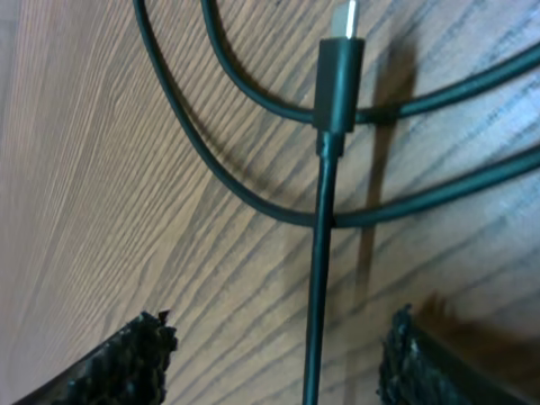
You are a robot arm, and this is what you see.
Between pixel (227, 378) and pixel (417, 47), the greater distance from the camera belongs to pixel (227, 378).
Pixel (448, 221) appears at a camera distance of 3.7 inches.
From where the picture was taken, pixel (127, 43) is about 7.4 inches away.
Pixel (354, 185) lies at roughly 4.3 inches from the camera.
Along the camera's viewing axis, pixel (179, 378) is 7.7 inches out.
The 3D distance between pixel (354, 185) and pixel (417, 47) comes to 1.6 inches.
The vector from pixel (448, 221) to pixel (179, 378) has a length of 6.5 inches.
